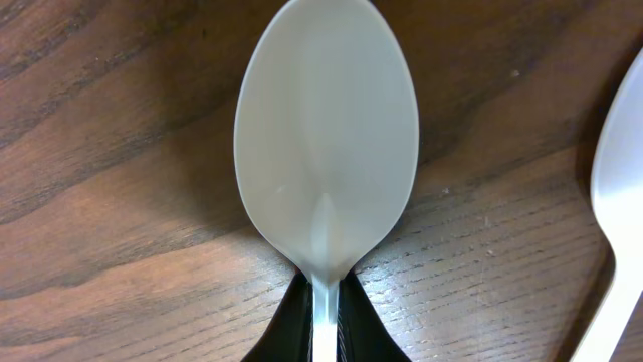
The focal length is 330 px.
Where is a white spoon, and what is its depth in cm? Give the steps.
Location: (327, 132)
Opposite edges: (237, 180), (412, 180)
Size in the image = 412 − 237 = 175 px
Real size ≈ 4.4 cm
Distance from the camera = focal length × real size ÷ size in the image = 330 × 4.4 ÷ 175 = 8.3 cm
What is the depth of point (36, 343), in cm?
11.7
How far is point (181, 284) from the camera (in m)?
0.101
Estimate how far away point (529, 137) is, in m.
0.075
